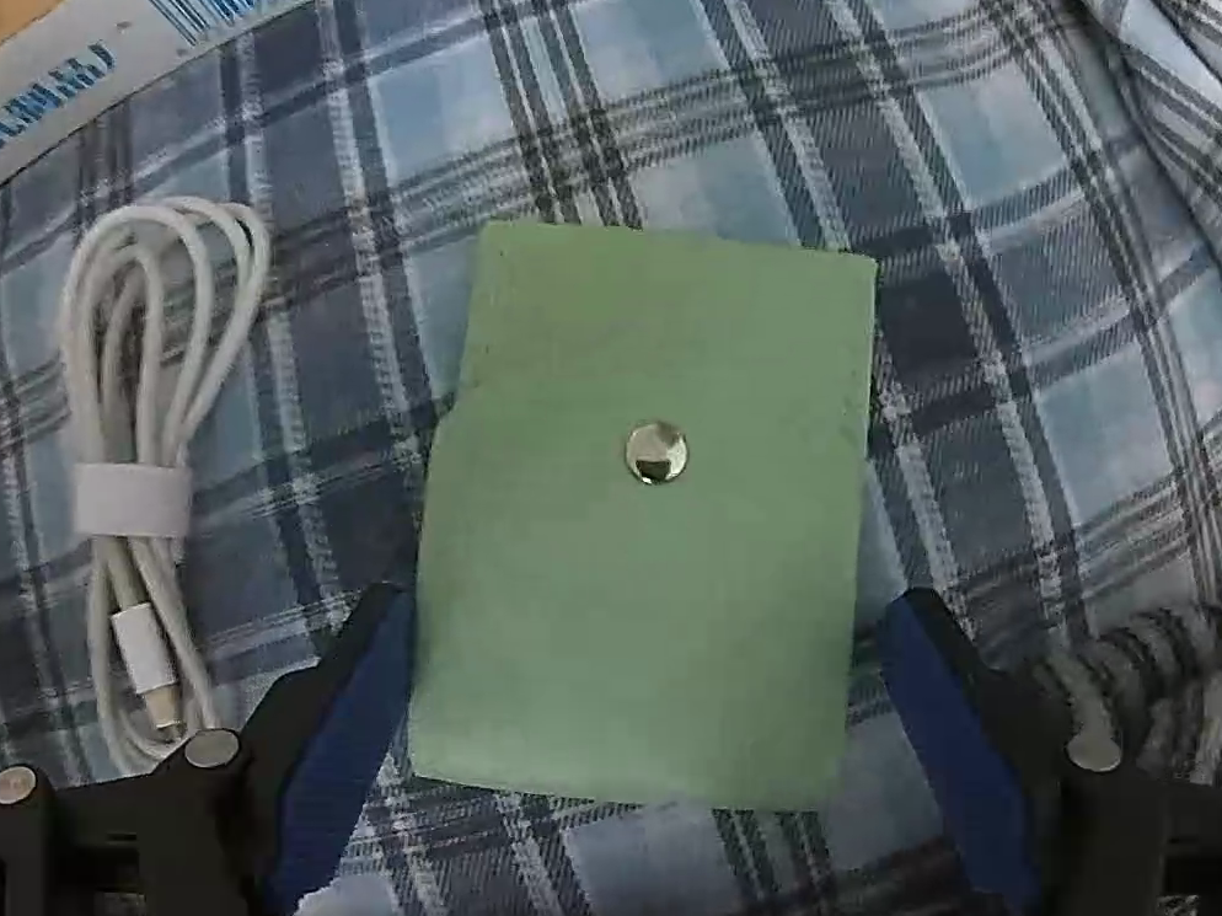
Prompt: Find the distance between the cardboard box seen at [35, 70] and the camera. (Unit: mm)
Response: ~111 mm

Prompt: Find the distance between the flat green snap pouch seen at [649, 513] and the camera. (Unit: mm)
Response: ~118 mm

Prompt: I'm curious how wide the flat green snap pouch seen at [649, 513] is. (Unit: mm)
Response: ~71 mm

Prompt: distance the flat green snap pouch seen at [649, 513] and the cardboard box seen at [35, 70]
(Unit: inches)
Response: ~6.3 in

